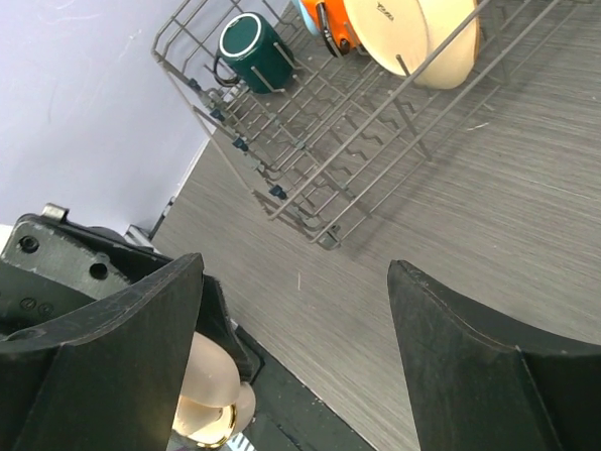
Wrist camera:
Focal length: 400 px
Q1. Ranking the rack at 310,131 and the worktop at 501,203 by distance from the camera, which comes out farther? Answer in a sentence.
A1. Of the rack at 310,131 and the worktop at 501,203, the one with the larger depth is the rack.

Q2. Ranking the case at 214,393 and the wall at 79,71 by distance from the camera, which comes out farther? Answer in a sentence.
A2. Of the case at 214,393 and the wall at 79,71, the one with the larger depth is the wall.

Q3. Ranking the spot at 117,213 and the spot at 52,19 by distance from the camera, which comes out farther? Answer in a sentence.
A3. Of the spot at 117,213 and the spot at 52,19, the one with the larger depth is the spot at 117,213.

